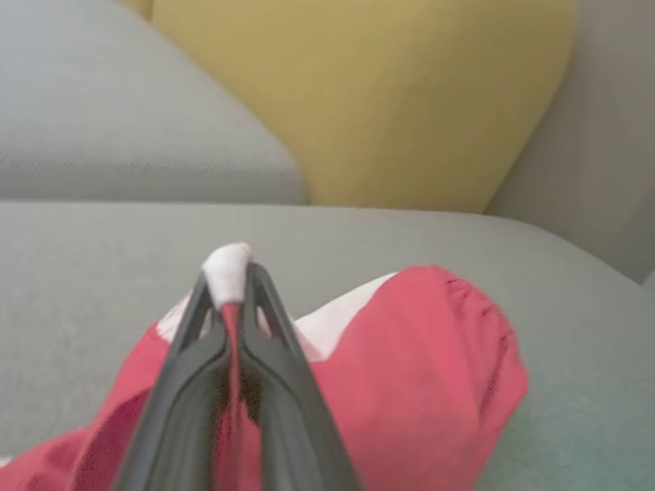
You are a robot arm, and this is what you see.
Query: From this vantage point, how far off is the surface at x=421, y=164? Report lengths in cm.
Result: It's about 70.6cm away.
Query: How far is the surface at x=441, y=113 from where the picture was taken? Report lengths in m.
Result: Estimated at 0.667m.
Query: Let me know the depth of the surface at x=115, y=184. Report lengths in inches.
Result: It's roughly 20.1in from the lens.
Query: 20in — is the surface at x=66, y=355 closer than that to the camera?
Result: Yes
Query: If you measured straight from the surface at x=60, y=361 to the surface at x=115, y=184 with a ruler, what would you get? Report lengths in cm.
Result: Looks like 34.1cm.
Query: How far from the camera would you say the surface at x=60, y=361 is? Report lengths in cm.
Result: Roughly 21.6cm.
